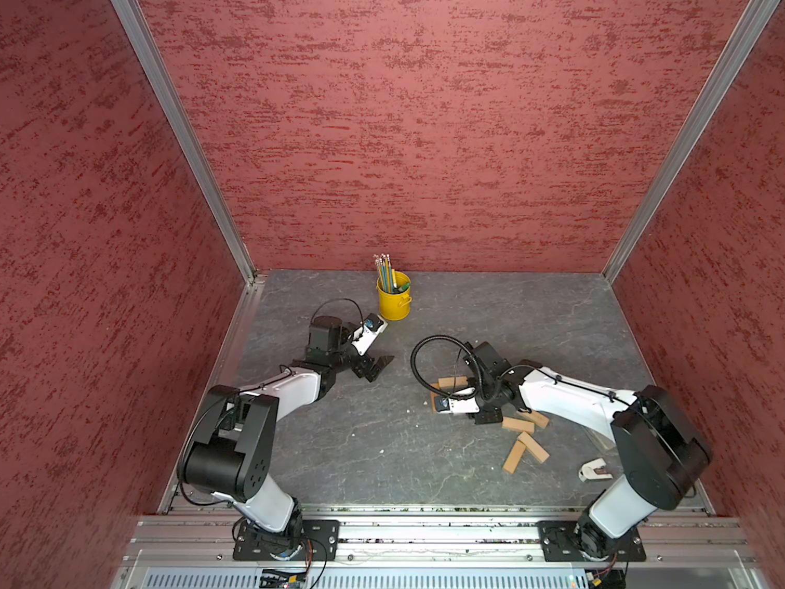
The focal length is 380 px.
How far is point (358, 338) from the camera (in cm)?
82.0
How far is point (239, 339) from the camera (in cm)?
111.8
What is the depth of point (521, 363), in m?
0.691
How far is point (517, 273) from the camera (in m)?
1.254
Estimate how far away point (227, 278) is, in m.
1.139
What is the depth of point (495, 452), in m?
0.877
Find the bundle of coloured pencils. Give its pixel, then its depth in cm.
(387, 274), 104.3 cm
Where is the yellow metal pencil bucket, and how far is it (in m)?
(395, 306), 1.069 m
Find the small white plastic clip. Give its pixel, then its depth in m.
(589, 470), 0.827 m
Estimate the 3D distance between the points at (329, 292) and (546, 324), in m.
0.671
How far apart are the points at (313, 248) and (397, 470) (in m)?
0.717
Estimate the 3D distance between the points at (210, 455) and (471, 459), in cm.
57.8
